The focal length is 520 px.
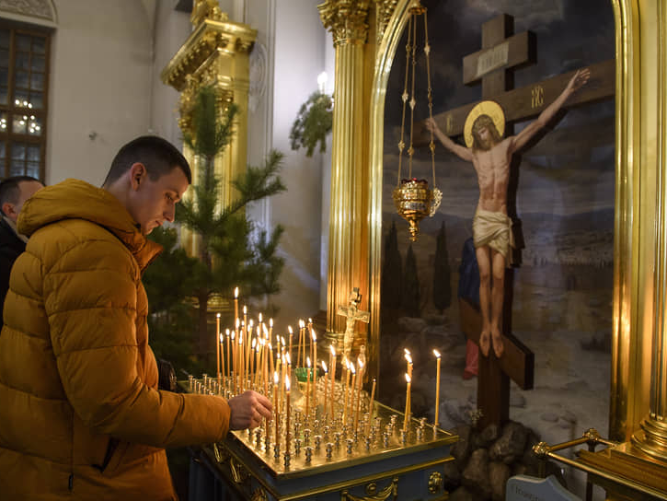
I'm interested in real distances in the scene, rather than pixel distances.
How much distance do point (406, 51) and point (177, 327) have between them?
2596mm

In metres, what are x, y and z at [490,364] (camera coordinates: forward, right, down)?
(2.90, 0.87, 0.63)

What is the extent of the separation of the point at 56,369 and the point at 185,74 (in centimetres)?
662

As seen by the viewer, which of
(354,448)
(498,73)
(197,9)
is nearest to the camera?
(354,448)

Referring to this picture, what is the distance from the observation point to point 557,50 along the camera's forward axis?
2507 mm

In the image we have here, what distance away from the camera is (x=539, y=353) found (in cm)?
258

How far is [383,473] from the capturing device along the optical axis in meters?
1.80

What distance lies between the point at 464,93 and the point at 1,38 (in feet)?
31.7

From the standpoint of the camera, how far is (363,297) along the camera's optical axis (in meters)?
4.04

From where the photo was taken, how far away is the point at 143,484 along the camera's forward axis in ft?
4.75

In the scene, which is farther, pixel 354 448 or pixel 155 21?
pixel 155 21

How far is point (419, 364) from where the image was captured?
350 centimetres

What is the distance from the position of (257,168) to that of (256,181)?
13 cm

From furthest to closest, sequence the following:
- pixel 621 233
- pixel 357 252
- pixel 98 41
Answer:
1. pixel 98 41
2. pixel 357 252
3. pixel 621 233

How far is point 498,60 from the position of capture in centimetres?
284

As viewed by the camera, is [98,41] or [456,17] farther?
[98,41]

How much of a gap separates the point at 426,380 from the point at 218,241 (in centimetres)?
182

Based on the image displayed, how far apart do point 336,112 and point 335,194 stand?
25.8 inches

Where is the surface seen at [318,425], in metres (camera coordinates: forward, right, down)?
(2.01, -0.06, 0.67)

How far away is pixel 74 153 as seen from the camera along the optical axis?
9573 millimetres

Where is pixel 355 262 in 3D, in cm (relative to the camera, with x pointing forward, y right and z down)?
(404, 17, 10)

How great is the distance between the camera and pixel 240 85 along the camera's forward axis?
5818 mm
